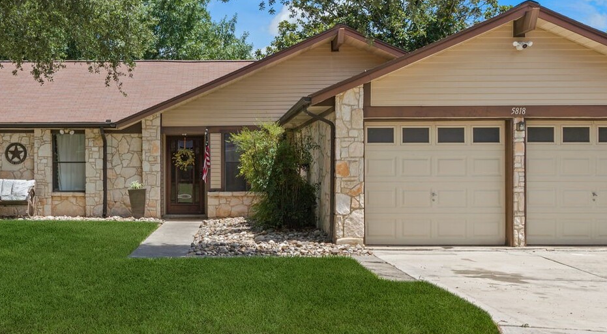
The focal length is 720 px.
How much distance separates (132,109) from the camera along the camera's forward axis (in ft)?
62.4

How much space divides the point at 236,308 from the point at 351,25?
2239cm

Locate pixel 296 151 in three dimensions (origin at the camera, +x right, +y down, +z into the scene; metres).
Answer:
(-0.17, -0.34, 15.66)

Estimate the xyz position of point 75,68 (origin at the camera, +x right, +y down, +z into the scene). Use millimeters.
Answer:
(-7180, -3090, 21947)

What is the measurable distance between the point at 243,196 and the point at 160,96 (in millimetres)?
4220

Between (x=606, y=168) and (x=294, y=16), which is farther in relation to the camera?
(x=294, y=16)

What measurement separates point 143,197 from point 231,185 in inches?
89.1

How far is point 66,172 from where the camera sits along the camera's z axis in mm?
18719

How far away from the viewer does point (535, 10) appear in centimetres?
1271

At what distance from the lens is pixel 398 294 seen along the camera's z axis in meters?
8.37

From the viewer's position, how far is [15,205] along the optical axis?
58.4 ft

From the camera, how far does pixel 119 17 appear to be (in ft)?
41.8

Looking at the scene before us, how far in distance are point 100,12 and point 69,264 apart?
4933mm

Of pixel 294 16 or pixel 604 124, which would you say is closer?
pixel 604 124

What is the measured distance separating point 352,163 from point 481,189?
252 centimetres

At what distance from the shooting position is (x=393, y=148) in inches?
524

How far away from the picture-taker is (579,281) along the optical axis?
10.3 metres

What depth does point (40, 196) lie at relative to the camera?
1837cm

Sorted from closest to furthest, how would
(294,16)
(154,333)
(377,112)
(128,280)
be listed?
(154,333) < (128,280) < (377,112) < (294,16)

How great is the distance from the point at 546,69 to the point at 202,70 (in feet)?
38.8

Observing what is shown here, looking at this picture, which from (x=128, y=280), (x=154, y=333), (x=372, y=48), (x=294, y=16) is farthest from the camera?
(x=294, y=16)

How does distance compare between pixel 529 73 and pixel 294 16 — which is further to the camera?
pixel 294 16

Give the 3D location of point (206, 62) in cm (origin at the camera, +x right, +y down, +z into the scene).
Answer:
(-313, -338, 2290)
